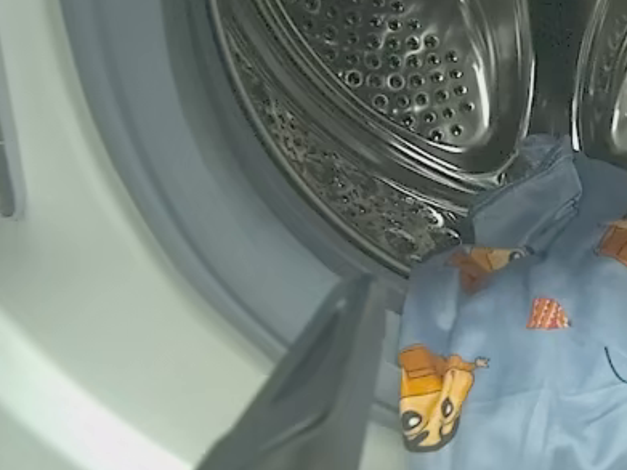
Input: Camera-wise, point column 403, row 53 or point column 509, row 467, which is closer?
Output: Point column 509, row 467
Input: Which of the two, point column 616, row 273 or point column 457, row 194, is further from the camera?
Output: Point column 457, row 194
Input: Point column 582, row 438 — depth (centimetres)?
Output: 27.8 cm
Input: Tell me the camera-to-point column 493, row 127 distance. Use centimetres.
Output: 63.2 cm
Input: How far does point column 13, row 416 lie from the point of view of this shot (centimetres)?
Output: 31.7 cm
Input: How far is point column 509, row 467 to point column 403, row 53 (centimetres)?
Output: 40.4 cm
